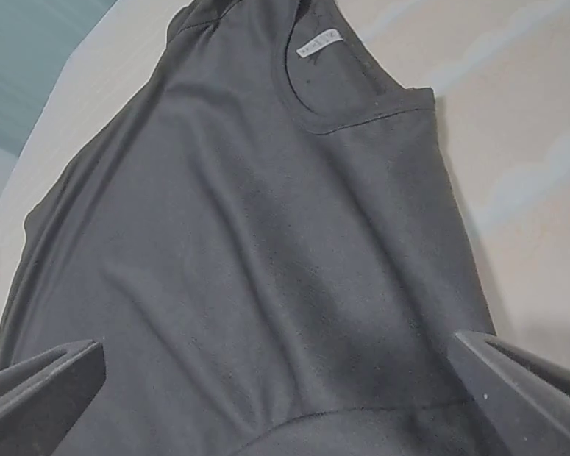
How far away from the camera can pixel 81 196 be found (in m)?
0.440

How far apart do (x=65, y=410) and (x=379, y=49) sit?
232 millimetres

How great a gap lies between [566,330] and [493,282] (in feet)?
0.103

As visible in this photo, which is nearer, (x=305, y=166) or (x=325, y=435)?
(x=325, y=435)

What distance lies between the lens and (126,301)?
28.2 centimetres

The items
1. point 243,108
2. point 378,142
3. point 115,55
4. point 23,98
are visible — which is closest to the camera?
point 378,142

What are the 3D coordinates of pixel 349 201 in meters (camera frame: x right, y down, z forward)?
(0.031, -0.012, 0.183)

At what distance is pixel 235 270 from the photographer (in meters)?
0.215

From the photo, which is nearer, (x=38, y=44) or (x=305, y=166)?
(x=305, y=166)

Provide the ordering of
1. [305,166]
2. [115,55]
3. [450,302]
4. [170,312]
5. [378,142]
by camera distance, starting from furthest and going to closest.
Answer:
[115,55] → [170,312] → [305,166] → [378,142] → [450,302]

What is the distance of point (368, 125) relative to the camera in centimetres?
18.7

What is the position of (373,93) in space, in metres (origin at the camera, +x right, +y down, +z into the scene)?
(0.049, -0.072, 0.196)

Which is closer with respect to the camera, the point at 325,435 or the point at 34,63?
the point at 325,435

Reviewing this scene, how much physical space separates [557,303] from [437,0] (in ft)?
0.597

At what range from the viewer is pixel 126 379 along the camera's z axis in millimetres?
250

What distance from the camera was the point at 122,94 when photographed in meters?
0.517

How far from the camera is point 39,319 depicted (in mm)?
384

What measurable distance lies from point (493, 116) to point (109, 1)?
6.277ft

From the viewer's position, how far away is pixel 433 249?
14.3cm

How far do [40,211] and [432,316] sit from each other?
0.609 metres

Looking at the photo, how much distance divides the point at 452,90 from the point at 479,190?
0.057m

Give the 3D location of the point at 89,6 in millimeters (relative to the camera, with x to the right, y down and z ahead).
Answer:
(-953, -1039, 1491)

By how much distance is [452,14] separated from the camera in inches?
7.31
